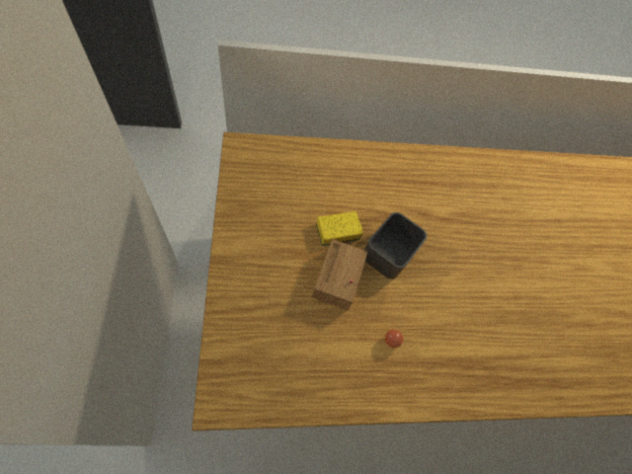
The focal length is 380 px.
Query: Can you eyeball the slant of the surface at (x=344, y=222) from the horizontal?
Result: about 0 degrees
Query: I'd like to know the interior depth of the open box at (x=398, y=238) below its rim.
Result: about 2.2 inches
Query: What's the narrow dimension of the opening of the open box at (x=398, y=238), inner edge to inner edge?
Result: about 3.2 inches
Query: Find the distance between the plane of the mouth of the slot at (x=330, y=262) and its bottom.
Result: about 0.3 inches
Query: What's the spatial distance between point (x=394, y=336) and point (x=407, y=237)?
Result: about 9.4 inches
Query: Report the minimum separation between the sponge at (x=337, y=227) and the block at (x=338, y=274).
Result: about 0.4 inches
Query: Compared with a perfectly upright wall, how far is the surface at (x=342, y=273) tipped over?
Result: about 90 degrees
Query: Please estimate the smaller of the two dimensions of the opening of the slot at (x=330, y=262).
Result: about 0.6 inches
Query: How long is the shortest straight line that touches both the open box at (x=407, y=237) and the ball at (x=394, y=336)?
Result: about 4.4 inches
